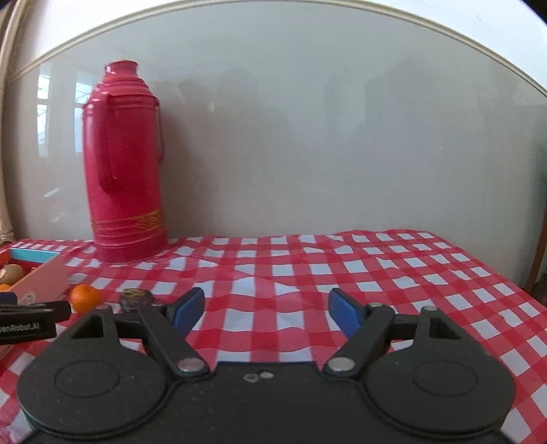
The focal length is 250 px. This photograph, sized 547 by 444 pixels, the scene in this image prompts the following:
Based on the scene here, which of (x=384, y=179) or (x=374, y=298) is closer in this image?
(x=374, y=298)

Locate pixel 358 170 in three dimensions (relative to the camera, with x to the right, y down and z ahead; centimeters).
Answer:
(19.4, -13.0, 50.9)

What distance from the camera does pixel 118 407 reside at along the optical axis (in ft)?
0.12

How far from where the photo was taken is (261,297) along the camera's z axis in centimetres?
30.4

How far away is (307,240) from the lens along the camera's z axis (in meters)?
0.49

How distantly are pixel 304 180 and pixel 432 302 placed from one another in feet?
1.13

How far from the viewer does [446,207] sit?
0.53m

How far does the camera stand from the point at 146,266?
1.258 ft

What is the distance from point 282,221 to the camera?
0.54m

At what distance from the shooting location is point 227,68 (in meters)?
0.45

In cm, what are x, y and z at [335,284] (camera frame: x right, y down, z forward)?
(9.3, 7.2, 33.2)

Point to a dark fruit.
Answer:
(135, 297)

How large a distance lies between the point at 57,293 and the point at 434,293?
0.53 meters

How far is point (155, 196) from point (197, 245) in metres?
0.12

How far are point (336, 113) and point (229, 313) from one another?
1.428 feet

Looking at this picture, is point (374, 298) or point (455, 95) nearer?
point (374, 298)

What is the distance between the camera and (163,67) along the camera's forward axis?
0.44 m

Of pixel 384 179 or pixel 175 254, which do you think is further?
pixel 384 179
